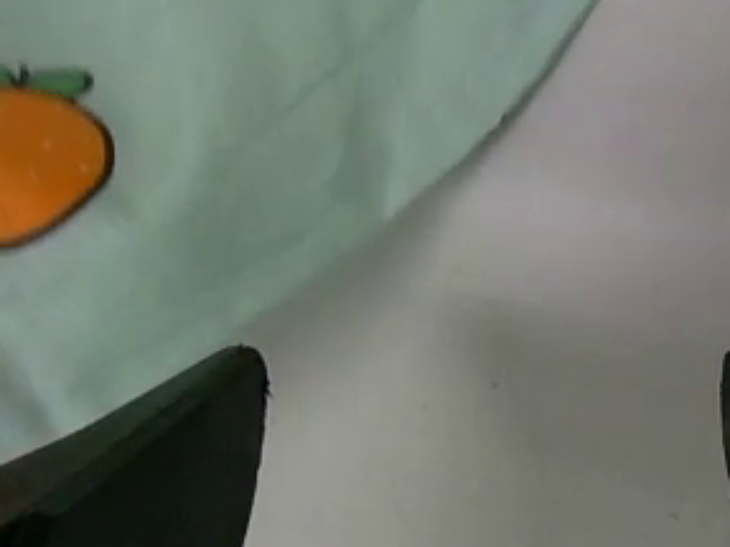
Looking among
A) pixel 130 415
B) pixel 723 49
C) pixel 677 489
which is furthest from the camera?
pixel 677 489

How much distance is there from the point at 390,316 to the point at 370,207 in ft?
0.09

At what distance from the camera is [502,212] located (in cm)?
18.3

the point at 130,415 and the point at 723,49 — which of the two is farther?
the point at 723,49

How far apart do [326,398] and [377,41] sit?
0.09m

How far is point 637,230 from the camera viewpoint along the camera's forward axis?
16.4 centimetres

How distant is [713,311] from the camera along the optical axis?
15.9 centimetres

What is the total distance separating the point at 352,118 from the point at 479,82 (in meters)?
0.03

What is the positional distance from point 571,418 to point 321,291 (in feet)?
0.22

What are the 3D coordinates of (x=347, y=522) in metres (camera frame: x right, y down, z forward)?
(-0.003, 0.059, 0.246)

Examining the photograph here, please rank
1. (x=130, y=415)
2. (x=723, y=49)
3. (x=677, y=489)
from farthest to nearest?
(x=677, y=489) → (x=723, y=49) → (x=130, y=415)

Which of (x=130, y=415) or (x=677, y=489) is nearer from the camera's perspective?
(x=130, y=415)

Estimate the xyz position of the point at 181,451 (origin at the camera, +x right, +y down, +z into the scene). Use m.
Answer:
(-0.020, 0.020, 0.119)

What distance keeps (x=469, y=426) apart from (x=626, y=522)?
3.8cm

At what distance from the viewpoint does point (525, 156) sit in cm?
17.6

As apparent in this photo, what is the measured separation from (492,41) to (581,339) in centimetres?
5.6

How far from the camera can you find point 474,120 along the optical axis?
180 mm

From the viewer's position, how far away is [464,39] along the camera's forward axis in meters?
0.18

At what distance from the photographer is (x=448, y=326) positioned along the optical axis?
202 mm

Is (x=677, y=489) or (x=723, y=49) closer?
(x=723, y=49)

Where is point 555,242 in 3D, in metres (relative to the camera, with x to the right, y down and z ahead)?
(0.034, -0.005, 0.177)

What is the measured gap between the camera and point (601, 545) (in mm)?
192

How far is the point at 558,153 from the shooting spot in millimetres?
171
